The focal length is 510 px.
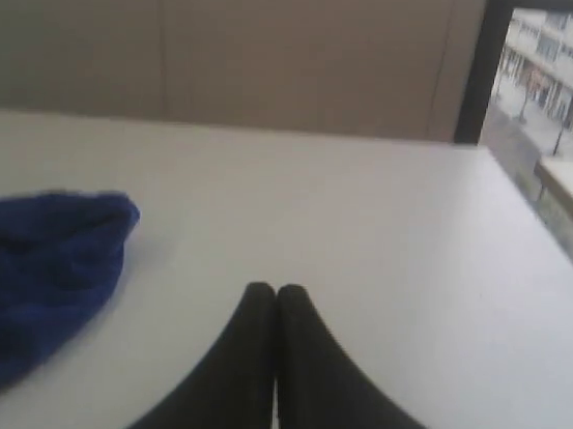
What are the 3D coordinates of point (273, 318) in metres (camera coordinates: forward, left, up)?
(0.099, 0.003, -0.020)

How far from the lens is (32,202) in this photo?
41.9 centimetres

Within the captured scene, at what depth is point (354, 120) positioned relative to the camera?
0.92m

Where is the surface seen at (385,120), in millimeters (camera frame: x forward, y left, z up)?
(936, -183, 172)

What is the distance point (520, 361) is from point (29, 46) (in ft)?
2.63

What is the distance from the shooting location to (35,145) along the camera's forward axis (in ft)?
2.13

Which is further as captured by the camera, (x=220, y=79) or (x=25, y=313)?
(x=220, y=79)

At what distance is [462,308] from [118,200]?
30.1 centimetres

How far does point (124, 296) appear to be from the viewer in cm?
41.7

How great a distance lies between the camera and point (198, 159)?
649 mm

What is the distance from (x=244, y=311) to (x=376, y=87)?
0.85 meters

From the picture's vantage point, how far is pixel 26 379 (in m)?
0.34

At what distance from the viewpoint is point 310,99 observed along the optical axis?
2.919 feet

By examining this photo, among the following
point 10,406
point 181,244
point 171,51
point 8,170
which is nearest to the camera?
point 10,406

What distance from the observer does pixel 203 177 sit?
608 mm

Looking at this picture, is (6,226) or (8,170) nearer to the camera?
(6,226)

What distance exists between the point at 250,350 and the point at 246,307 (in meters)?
0.02
